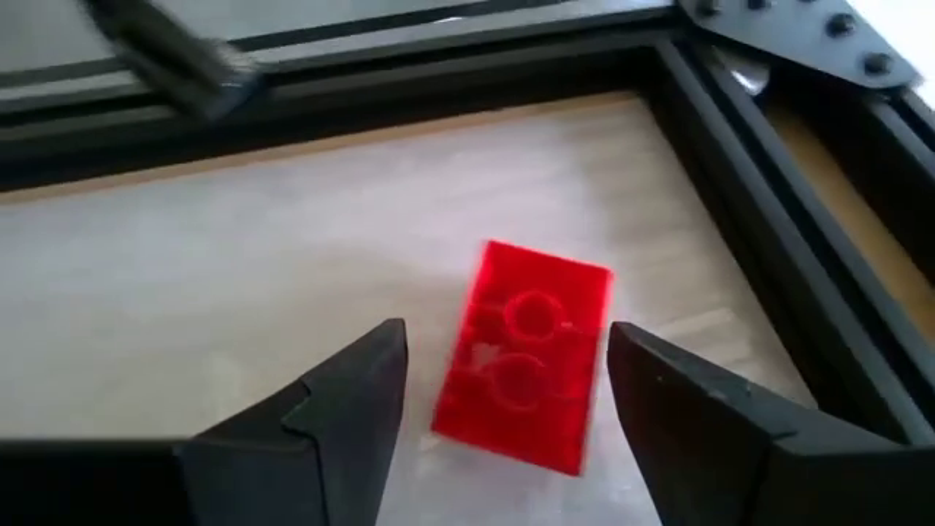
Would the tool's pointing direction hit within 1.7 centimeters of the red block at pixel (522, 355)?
Yes

